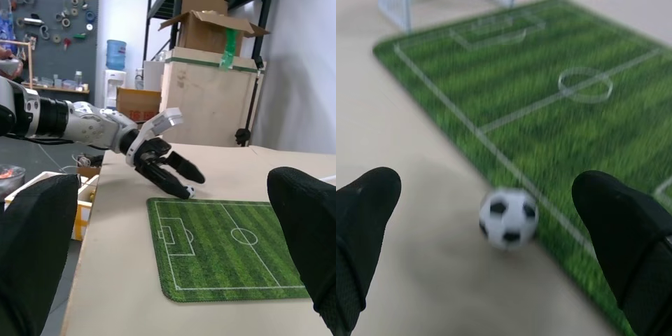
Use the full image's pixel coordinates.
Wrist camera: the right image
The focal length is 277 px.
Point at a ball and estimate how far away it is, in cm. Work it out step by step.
Location: (509, 218)
Edges: (479, 218), (538, 218)
Apparent size = 538 - 479 = 59 px
Actual size ≈ 2.2 cm
Depth = focal length · actual size / apparent size = 277 · 2.2 / 59 = 10.3 cm
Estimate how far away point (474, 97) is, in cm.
15.7
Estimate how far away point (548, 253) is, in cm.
10.2
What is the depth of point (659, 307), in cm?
6.2
